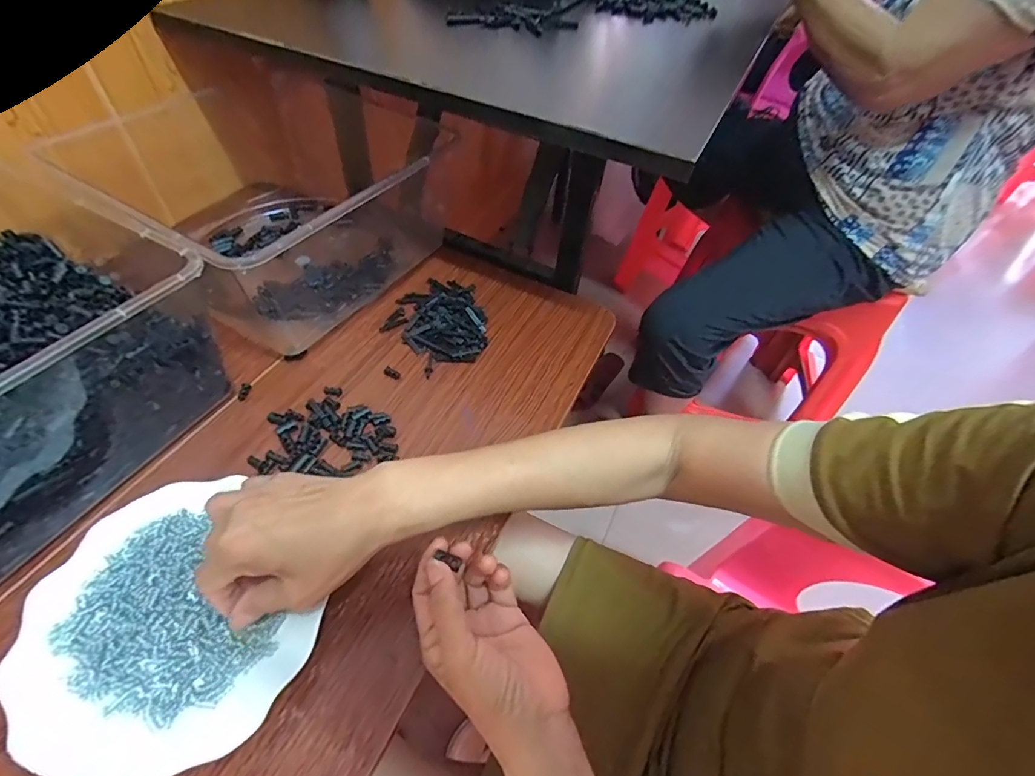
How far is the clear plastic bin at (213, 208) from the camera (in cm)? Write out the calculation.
Opposite edges: (75, 130), (319, 341)
Actual span ≈ 40.1 cm
Span in pixels = √((319 − 75)² + (341 − 130)²) = 323 px
Focal length ≈ 470 px
Distance from the camera = focal length × actual span / span in pixels = 470 × 40.1 / 323 = 58.3 cm
